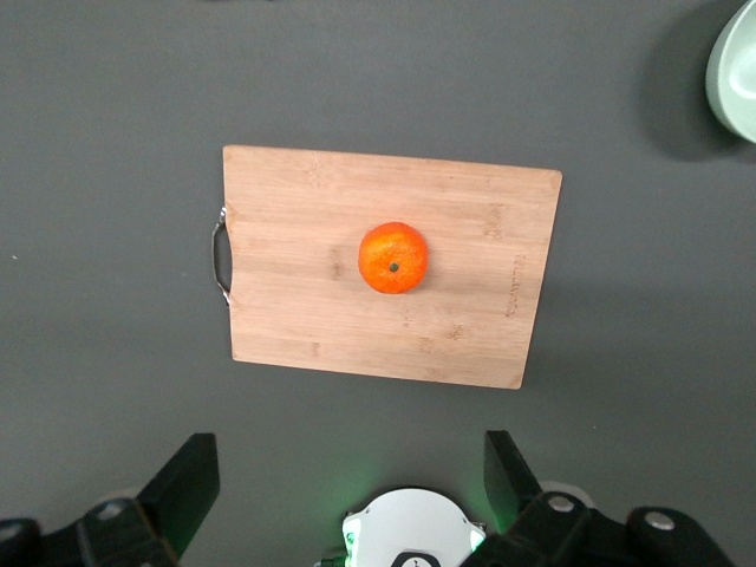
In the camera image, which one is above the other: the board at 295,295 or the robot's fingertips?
In the camera image, the board at 295,295 is above the robot's fingertips.
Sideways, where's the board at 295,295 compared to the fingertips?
Just about 8.3 cm left.
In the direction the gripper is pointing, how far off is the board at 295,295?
Around 33.4 cm to go.
